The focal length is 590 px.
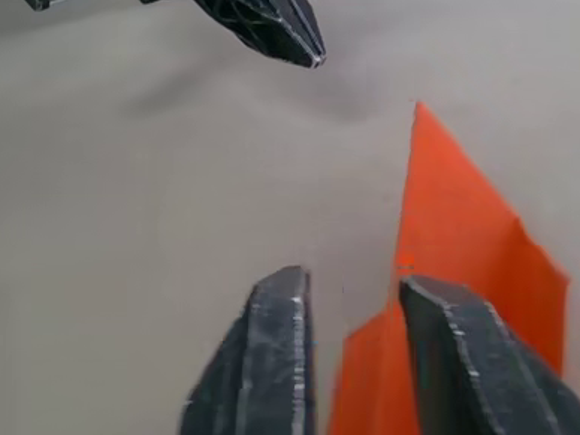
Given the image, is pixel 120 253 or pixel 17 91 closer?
pixel 120 253

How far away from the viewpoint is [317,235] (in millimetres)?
197

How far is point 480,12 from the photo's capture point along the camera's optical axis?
0.262 m

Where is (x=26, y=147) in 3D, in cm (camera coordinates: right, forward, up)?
(-10.5, 23.9, 2.8)

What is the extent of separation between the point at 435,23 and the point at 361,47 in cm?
3.7

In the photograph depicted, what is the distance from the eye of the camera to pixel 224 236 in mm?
201

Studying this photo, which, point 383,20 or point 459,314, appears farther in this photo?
point 383,20

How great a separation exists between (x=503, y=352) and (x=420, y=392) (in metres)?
0.016

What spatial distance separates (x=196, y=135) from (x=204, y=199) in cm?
3.3

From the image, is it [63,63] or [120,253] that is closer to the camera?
[120,253]

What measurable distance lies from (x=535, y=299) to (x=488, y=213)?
3.2 centimetres

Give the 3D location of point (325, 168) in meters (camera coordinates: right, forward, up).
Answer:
(0.013, 0.214, 0.018)

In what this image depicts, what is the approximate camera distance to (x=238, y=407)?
0.212 feet

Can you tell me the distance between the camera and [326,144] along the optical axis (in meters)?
0.221

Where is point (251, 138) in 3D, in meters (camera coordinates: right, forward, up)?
(-0.014, 0.228, 0.030)

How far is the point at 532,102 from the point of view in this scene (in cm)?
22.4

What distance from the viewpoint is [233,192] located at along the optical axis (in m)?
0.213

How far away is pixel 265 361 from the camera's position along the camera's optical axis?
2.79 inches

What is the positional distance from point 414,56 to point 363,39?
2.4 centimetres

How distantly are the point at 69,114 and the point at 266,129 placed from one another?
0.085 metres

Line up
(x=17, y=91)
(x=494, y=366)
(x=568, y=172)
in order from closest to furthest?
(x=494, y=366) → (x=568, y=172) → (x=17, y=91)

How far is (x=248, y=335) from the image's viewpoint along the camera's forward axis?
0.076m

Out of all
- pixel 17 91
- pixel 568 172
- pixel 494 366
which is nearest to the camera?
pixel 494 366
